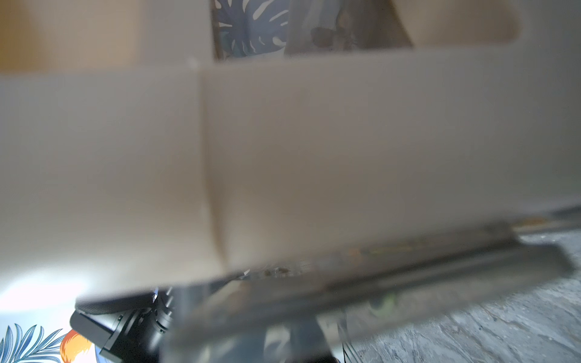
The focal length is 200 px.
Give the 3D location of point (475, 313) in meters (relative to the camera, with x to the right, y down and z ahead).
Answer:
(0.197, 0.128, 0.205)

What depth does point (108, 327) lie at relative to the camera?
24.3cm

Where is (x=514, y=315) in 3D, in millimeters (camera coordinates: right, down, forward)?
(200, 110, 174)

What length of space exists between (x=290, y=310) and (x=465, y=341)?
282 millimetres

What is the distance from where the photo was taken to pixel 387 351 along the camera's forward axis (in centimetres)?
36.5

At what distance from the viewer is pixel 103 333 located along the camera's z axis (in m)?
0.24

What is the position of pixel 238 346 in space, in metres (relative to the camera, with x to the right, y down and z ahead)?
(-0.019, 0.069, 0.089)

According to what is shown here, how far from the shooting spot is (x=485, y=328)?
0.20 metres

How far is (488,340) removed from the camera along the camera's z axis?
197 mm

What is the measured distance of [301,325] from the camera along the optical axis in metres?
0.07

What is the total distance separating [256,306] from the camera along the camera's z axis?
0.06 meters

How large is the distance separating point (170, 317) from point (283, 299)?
254mm

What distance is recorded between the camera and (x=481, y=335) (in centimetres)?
20.2

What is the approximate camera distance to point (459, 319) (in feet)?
0.73
